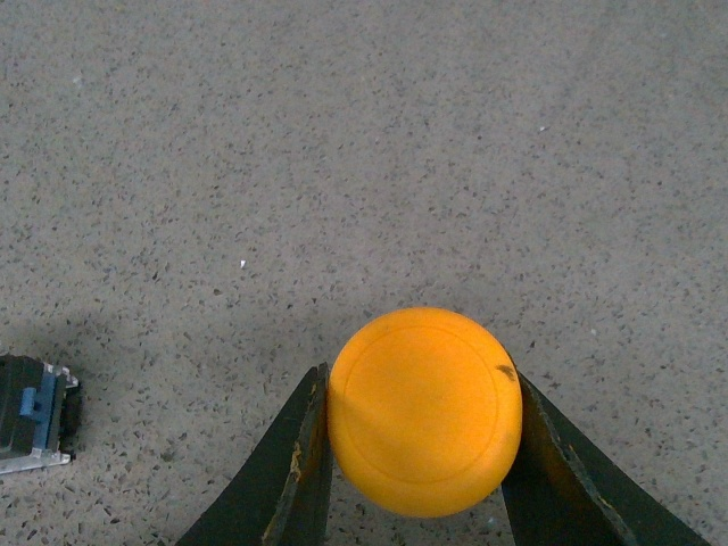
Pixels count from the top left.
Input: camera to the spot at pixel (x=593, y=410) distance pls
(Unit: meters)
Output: The camera is 0.170 meters from the spot at pixel (x=593, y=410).
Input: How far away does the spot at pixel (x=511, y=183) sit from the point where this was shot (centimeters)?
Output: Roughly 22.5 centimeters.
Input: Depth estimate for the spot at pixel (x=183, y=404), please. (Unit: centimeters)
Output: Depth: 16.2 centimeters.
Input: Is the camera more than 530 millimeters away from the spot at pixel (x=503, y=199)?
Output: No.
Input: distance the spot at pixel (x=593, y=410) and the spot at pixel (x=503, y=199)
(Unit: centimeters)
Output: Roughly 10.3 centimeters.
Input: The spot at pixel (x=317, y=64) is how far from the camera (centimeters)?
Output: It's about 25.9 centimeters away.
